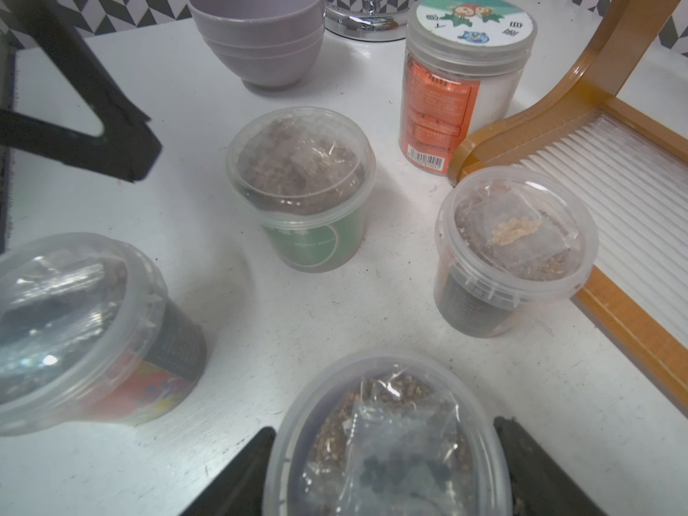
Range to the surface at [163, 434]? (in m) 0.146m.
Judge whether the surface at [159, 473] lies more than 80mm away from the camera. Yes.
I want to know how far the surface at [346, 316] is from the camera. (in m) 0.175m.
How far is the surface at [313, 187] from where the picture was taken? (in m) 0.149m.
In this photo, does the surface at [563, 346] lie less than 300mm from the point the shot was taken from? Yes.
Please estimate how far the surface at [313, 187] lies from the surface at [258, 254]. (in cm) 7.5cm.
